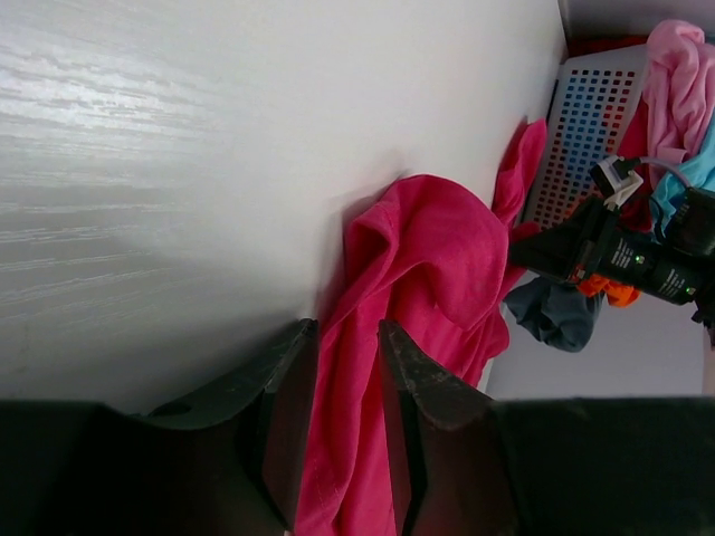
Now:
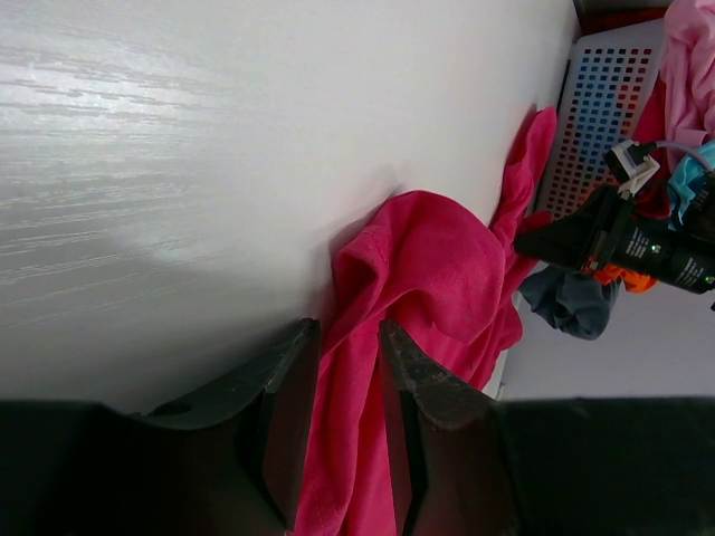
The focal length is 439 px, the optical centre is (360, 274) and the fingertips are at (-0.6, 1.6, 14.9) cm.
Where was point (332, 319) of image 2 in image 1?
[341, 292]
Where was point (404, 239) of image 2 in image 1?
[412, 217]
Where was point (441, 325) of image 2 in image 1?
[445, 304]
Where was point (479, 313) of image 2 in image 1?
[482, 294]
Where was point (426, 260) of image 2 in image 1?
[434, 237]
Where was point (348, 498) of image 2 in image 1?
[348, 477]
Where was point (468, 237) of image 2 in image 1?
[474, 217]
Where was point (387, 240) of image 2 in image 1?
[397, 215]
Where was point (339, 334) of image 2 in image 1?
[346, 307]
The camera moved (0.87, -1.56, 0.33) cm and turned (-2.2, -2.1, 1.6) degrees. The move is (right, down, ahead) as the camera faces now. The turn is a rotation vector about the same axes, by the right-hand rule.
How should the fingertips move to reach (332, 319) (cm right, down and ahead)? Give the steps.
Match in image 1: (341, 292)
Lens distortion: small
With the camera's turn undone = (341, 292) rotated by (2.2, 2.1, -1.6) degrees = (357, 275)
Disparity in y = 275 − 319 = -44 px
Pixels from centre = 275 − 274 = 1 px
Depth = (focal length × move down − pixels from centre × move ahead) ÷ disparity = (439 × (-1.56) − 1 × 0.33) ÷ (-44) = (-684.84 − 0.33) ÷ (-44) = -685.17 ÷ (-44) = 15.6 cm
Right of the camera = (x − centre x) × depth ÷ focal length = (332 − 360) × 15.6 ÷ 439 = -1.0 cm
Down from the camera = (y − centre y) × depth ÷ focal length = (319 − 274) × 15.6 ÷ 439 = 1.6 cm
Offset = (right, down, depth) − fingertips = (-1.0, 1.6, 15.6) − (-0.6, 1.6, 14.9) = (-0.4, 0.0, 0.7) cm
Between the fingers? yes
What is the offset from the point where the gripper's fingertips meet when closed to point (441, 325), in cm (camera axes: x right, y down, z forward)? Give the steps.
Match in image 1: (445, 304)
Lens distortion: small
With the camera's turn undone = (445, 304) rotated by (2.2, 2.1, -1.6) degrees = (462, 285)
Disparity in y = 285 − 325 = -40 px
Pixels from centre = 285 − 274 = 11 px
Depth = (focal length × move down − pixels from centre × move ahead) ÷ disparity = (439 × (-1.56) − 11 × 0.33) ÷ (-40) = (-684.84 − 3.63) ÷ (-40) = -688.47 ÷ (-40) = 17.2 cm
Right of the camera = (x − centre x) × depth ÷ focal length = (441 − 360) × 17.2 ÷ 439 = 3.2 cm
Down from the camera = (y − centre y) × depth ÷ focal length = (325 − 274) × 17.2 ÷ 439 = 2.0 cm
Offset = (right, down, depth) − fingertips = (3.2, 2.0, 17.2) − (-0.6, 1.6, 14.9) = (3.8, 0.4, 2.3) cm
Between the fingers? no
